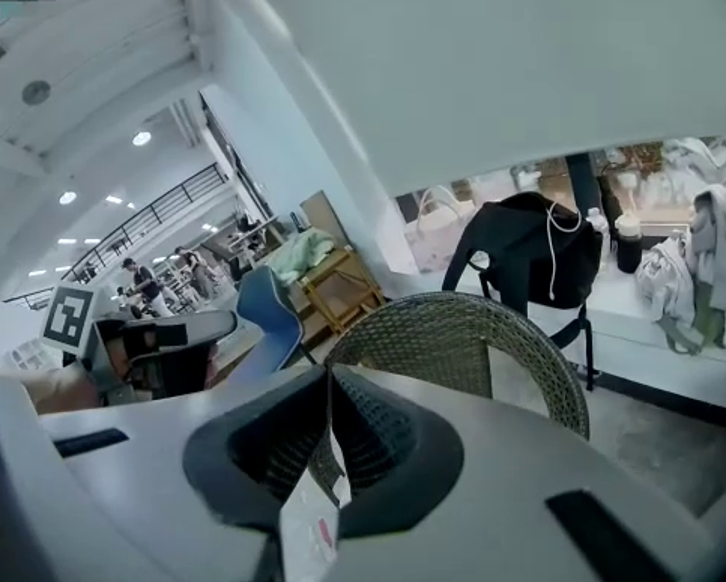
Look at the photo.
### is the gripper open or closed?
The gripper looks closed, with the finger tips meeting or nearly so.

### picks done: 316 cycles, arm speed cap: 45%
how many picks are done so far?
316 cycles

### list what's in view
Gripper fingers, a woven chair, a blue chair, a black jacket or bag on a chair, bottles, light-colored clothes, a black and white square marker, ceiling lights, a railing and people in the background.

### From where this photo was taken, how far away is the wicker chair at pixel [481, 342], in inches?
17.3 inches

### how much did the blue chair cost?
can't tell from the photo

